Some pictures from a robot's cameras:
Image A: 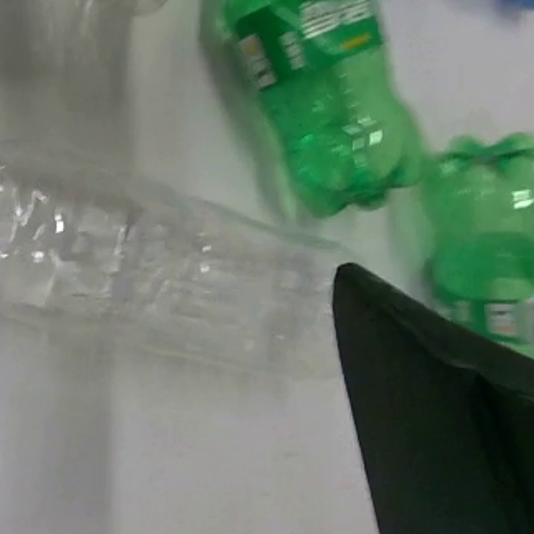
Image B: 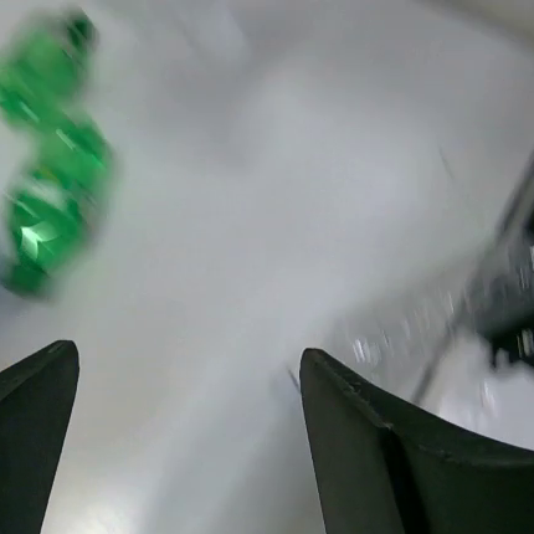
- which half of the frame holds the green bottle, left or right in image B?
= left
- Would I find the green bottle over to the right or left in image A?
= right
